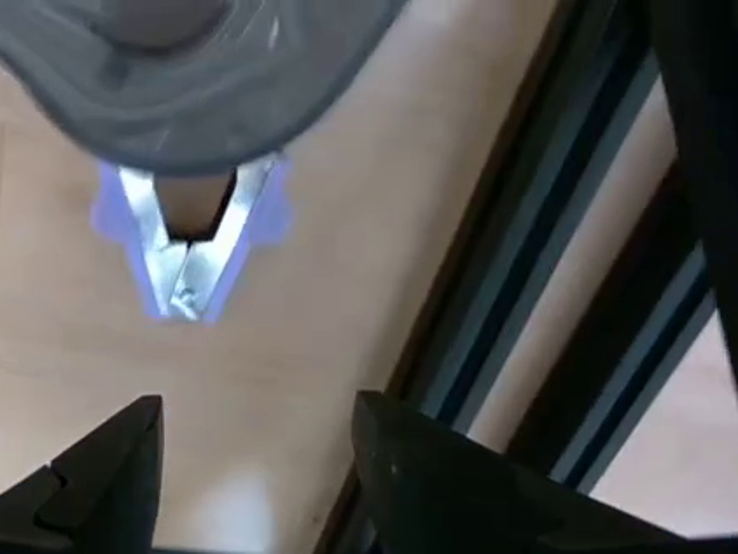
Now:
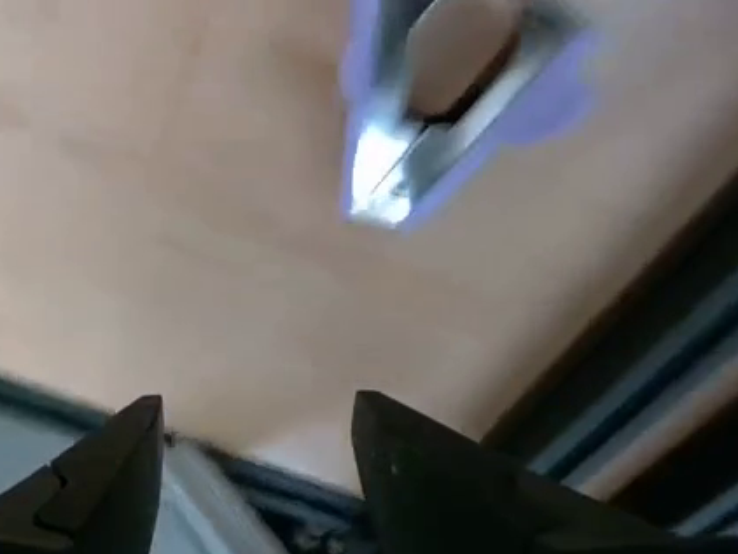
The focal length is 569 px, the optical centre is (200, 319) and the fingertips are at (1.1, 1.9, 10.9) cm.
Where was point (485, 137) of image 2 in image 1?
[240, 242]
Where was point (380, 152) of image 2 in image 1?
[163, 269]
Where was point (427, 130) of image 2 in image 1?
[193, 246]
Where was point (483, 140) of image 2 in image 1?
[240, 245]
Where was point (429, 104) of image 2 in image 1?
[192, 221]
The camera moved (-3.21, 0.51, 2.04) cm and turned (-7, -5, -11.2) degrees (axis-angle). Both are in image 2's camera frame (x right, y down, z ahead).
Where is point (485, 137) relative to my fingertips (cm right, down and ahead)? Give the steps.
In image 1: (240, 242)
Lens distortion: small
With the camera's turn undone = (240, 242) rotated by (7, 5, 11.2) degrees = (313, 183)
Shift in x = 313 - 485 = -172 px
Pixels from centre = 313 - 200 = 113 px
Depth = (focal length * move right - pixels from centre * move ahead) / shift = (569 * (-3.21) - 113 * 2.04) / (-172) = (-1826.49 - 230.52) / (-172) = -2057.01 / (-172) = 12.0 cm
Right of the camera = (x - centre x) * depth / focal length = (485 - 200) * 12.0 / 569 = 6.0 cm
Down from the camera = (y - centre y) * depth / focal length = (137 - 319) * 12.0 / 569 = -3.8 cm
Offset = (right, down, depth) - fingertips = (6.0, -3.8, 12.0) - (1.1, 1.9, 10.9) = (4.9, -5.7, 1.1) cm
Between the fingers? no
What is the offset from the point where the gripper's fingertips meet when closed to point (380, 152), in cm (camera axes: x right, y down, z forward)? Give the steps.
In image 1: (163, 269)
Lens distortion: small
With the camera's turn undone = (163, 269) rotated by (7, 5, 11.2) degrees = (230, 197)
Shift in x = 230 - 380 = -150 px
Pixels from centre = 230 - 200 = 30 px
Depth = (focal length * move right - pixels from centre * move ahead) / shift = (569 * (-3.21) - 30 * 2.04) / (-150) = (-1826.49 - 61.2) / (-150) = -1887.69 / (-150) = 12.6 cm
Right of the camera = (x - centre x) * depth / focal length = (380 - 200) * 12.6 / 569 = 4.0 cm
Down from the camera = (y - centre y) * depth / focal length = (152 - 319) * 12.6 / 569 = -3.7 cm
Offset = (right, down, depth) - fingertips = (4.0, -3.7, 12.6) - (1.1, 1.9, 10.9) = (2.9, -5.6, 1.7) cm
Between the fingers? no
